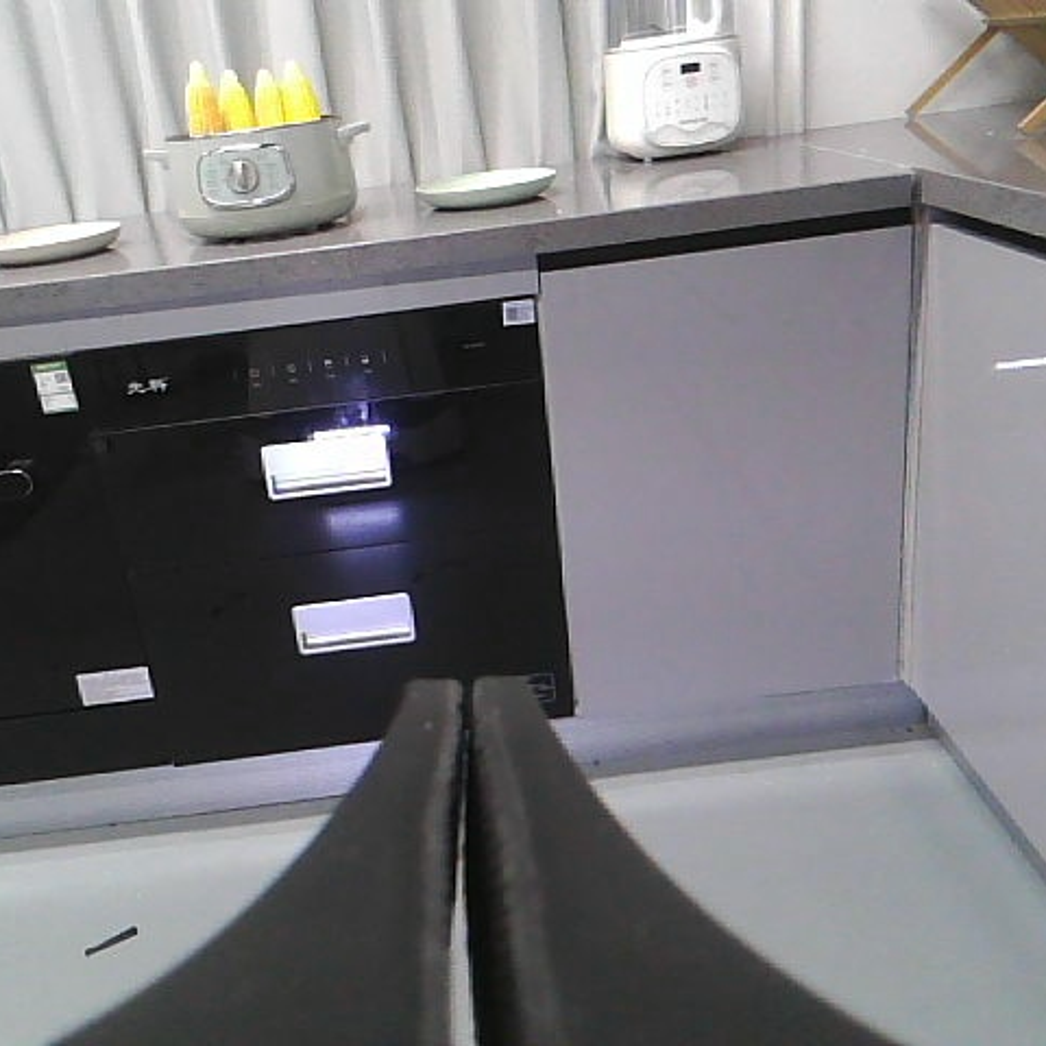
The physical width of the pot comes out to 0.13m.
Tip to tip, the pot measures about 0.24m.
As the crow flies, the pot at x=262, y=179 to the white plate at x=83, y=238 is 0.27m.
